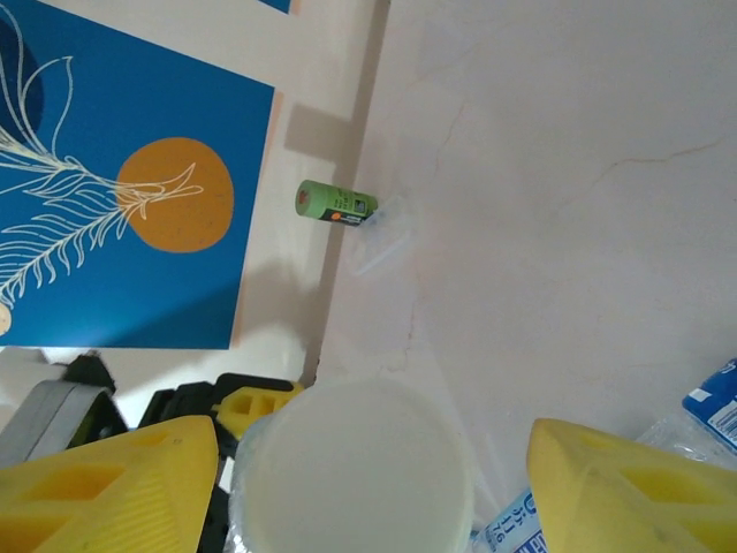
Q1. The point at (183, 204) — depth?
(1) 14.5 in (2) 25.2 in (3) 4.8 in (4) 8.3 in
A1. (2)

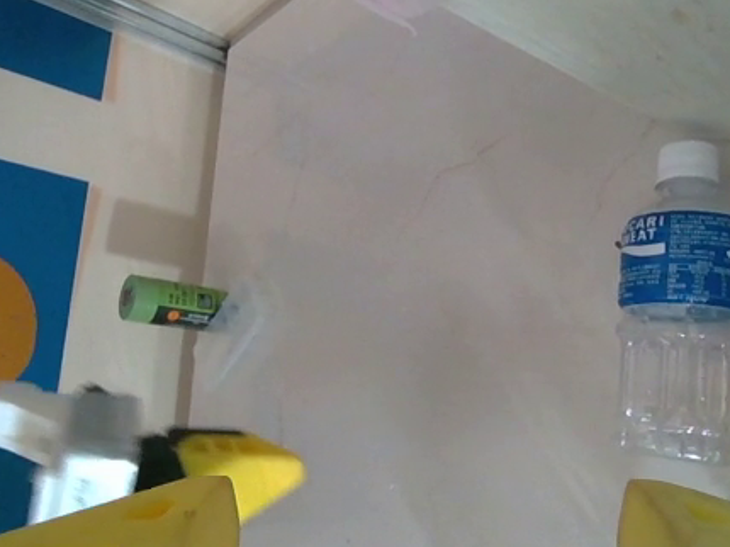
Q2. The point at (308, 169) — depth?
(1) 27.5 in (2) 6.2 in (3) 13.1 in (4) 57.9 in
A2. (1)

